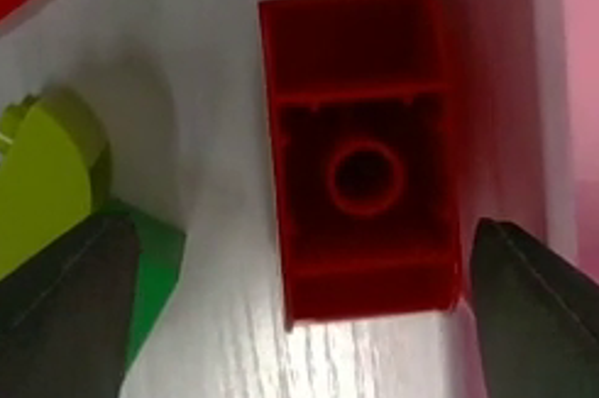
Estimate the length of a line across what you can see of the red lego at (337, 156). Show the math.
Physical size ≈ 3.1 cm
Edges: (274, 162), (452, 147)
Size in pixels = √((452 - 274)² + (162 - 147)²) = 179 px
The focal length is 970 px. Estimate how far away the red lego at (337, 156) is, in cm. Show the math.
Depth = focal length × physical size / size in pixels = 970 × 3.1 / 179 = 16.8 cm
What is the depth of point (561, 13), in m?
0.13
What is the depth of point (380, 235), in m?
0.17
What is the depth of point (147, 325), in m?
0.18
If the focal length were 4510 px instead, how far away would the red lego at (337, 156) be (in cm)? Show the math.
Depth = focal length × physical size / size in pixels = 4510 × 3.1 / 179 = 78.1 cm
